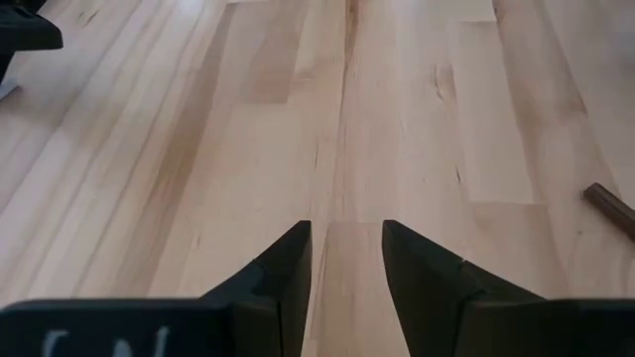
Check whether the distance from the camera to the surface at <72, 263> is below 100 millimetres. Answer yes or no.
no

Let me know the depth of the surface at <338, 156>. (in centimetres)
24.1

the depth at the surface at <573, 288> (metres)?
0.181

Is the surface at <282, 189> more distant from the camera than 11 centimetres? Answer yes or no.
yes

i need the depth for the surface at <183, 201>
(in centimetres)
23.6

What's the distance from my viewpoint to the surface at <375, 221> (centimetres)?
21.3

